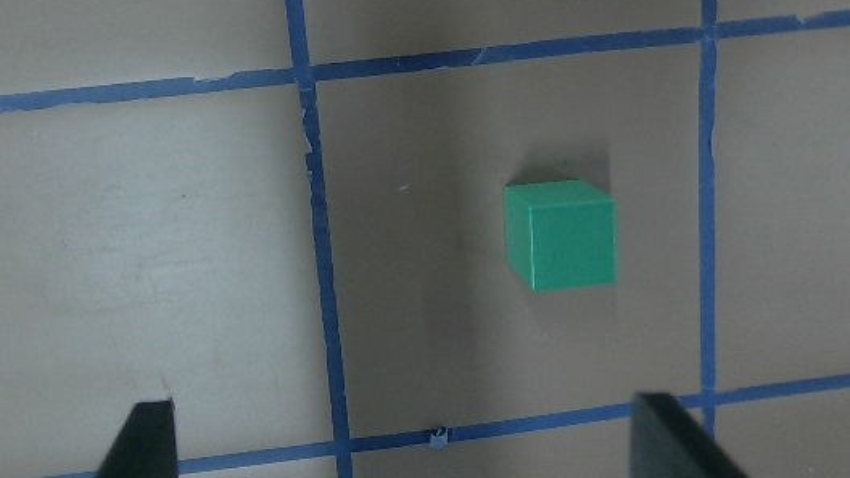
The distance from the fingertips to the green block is 26.8 centimeters.
